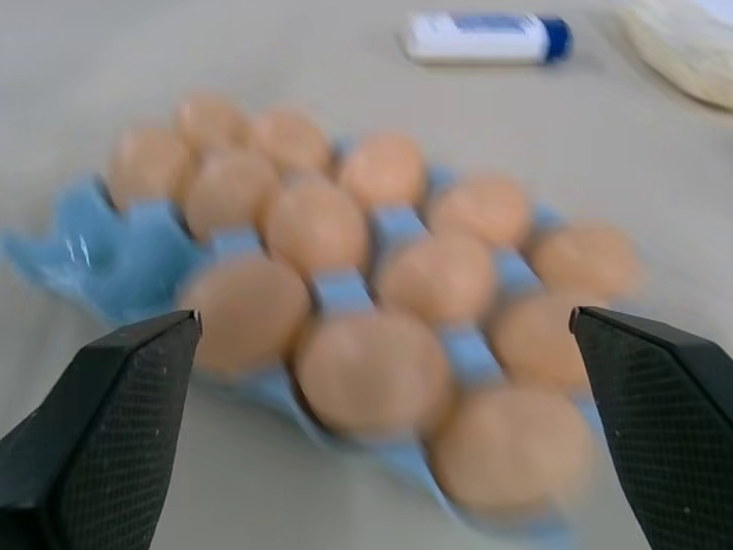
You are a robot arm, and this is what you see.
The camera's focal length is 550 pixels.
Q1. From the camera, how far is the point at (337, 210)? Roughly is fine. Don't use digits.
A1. Nine inches.

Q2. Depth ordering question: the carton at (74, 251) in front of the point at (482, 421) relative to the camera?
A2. No.

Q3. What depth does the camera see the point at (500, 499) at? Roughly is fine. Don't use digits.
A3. Six inches.

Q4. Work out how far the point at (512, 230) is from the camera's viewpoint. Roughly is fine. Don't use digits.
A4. Ten inches.

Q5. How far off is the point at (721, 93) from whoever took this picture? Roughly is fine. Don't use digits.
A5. Seventeen inches.

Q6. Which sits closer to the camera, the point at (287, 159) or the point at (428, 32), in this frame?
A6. The point at (287, 159).

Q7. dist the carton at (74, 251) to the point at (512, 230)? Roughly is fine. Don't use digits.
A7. Eight inches.

